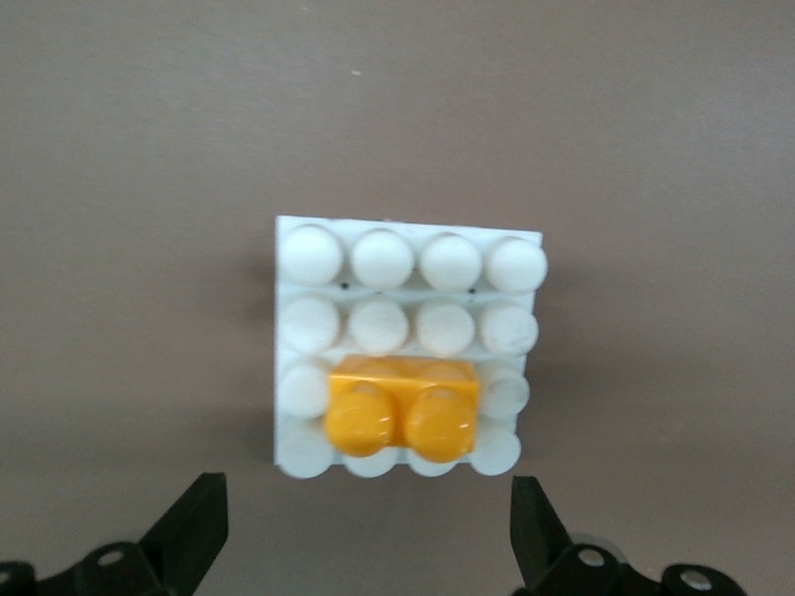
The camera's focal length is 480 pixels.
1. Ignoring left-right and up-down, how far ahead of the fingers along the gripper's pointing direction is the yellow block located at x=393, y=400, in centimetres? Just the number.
3.7
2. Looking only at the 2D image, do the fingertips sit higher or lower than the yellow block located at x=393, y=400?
Lower.
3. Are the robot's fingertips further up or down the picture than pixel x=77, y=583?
Up.
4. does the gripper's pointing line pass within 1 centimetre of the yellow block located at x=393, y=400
No.
